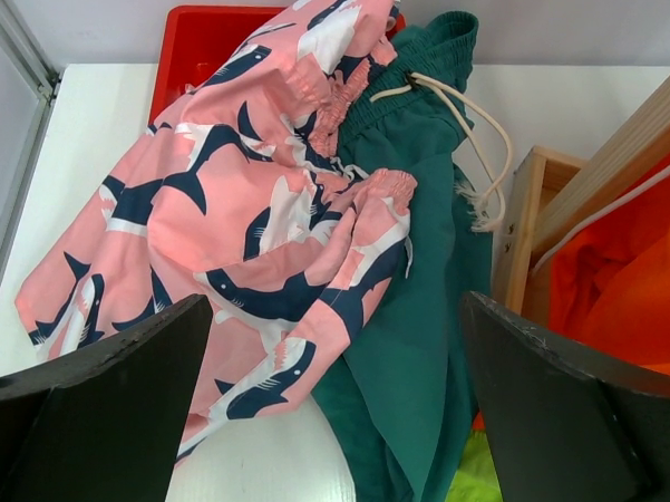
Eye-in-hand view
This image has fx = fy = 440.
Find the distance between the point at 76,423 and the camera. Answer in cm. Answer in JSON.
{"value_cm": 7.4}
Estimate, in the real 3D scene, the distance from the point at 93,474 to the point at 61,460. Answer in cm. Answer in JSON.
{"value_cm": 1.1}
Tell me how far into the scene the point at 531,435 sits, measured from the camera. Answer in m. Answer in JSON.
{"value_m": 0.096}
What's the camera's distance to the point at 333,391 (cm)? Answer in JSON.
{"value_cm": 37.0}
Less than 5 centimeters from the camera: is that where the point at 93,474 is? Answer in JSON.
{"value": false}
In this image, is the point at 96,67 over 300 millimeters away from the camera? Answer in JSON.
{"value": true}
